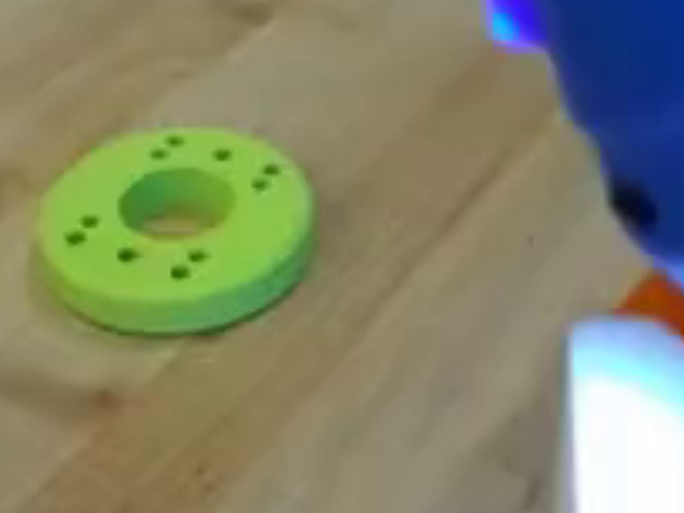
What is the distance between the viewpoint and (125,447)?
366mm

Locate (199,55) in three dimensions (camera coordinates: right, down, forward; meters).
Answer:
(-0.059, -0.085, 0.519)

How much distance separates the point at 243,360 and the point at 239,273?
0.027 metres

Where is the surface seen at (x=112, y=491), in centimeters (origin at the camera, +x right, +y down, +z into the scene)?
(-6.2, 6.4, 35.5)

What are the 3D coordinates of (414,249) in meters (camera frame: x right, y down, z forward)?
(0.026, -0.002, 0.427)

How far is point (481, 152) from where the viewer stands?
0.467 meters

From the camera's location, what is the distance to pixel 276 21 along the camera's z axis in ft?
1.770

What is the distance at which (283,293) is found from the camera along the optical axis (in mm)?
411

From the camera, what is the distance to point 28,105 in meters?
0.494

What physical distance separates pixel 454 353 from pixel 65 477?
12.0cm

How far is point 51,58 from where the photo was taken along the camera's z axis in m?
0.518

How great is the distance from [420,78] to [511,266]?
119 millimetres

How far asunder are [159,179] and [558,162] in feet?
0.485

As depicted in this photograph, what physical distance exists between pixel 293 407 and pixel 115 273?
0.071 m

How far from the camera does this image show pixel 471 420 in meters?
0.369

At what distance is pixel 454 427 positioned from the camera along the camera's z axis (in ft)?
1.207

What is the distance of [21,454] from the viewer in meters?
0.367
